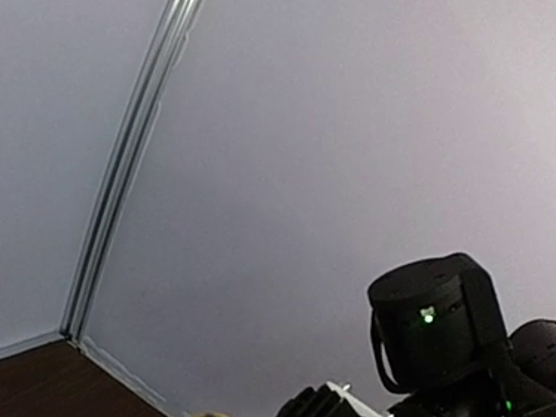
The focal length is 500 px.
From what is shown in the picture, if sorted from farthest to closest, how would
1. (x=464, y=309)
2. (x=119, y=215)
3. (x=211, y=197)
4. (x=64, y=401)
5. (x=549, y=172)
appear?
(x=119, y=215), (x=211, y=197), (x=64, y=401), (x=549, y=172), (x=464, y=309)

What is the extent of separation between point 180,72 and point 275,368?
442mm

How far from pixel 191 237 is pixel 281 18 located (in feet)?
1.084

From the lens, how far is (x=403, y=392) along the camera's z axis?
0.899 ft

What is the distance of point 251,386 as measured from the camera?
66.8 centimetres

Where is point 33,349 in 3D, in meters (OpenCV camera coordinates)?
(-0.361, 0.203, 0.655)

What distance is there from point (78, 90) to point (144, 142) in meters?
0.147

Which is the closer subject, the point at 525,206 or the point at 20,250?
the point at 525,206

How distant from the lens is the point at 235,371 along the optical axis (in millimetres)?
677

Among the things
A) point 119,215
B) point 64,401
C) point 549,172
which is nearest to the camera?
point 549,172

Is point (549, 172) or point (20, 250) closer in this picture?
point (549, 172)

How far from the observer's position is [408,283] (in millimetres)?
280

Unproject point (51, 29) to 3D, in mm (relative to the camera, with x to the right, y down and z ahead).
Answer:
(-260, -218, 524)

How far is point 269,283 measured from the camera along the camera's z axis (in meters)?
0.658

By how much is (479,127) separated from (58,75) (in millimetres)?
512

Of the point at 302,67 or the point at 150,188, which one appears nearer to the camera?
the point at 302,67

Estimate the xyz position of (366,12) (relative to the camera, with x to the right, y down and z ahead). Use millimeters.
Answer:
(116, -252, 609)

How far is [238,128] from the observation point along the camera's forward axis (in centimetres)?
67.3

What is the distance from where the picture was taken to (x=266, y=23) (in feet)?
2.156

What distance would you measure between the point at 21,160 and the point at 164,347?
348 mm

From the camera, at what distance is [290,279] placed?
2.127 ft

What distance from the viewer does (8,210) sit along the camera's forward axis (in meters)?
0.570

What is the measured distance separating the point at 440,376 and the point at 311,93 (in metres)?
0.450
